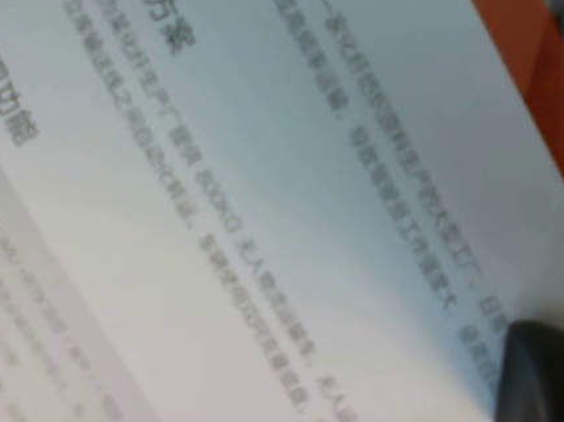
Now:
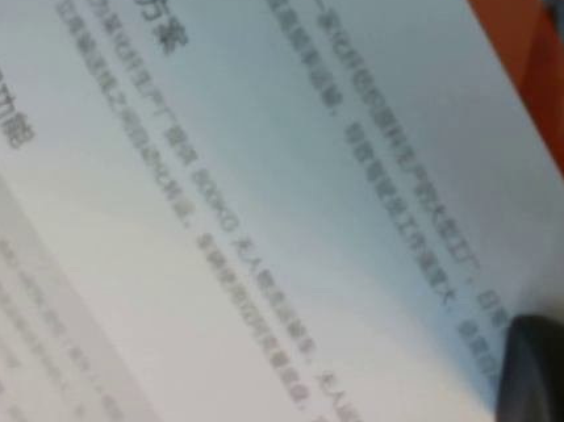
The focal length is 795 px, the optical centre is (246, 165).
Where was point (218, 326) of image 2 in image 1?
[218, 329]
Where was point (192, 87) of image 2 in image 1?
[196, 89]
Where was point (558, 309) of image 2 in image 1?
[556, 315]
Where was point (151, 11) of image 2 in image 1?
[159, 11]
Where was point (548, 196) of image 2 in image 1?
[550, 205]
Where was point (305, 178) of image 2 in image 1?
[308, 182]
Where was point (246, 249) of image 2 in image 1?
[248, 250]
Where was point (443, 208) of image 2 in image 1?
[446, 212]
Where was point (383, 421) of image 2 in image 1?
out of view
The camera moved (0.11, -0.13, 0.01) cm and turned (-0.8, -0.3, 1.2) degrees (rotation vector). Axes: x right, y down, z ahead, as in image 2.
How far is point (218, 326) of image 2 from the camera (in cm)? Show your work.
In image 1: (218, 329)
Lens distortion: small
Without the rotation = (218, 329) rotated by (0.8, 0.3, -1.2) degrees = (226, 318)
Disparity in x = 226 - 218 = 8 px, too small to triangulate
Depth by eye ≈ 12.5 cm
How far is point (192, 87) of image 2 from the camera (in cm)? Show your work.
In image 1: (196, 89)
Lens distortion: small
Without the rotation = (196, 89) rotated by (0.8, 0.3, -1.2) degrees = (198, 79)
Disparity in y = 79 - 87 = -8 px, too small to triangulate
Depth by eye ≈ 12.3 cm
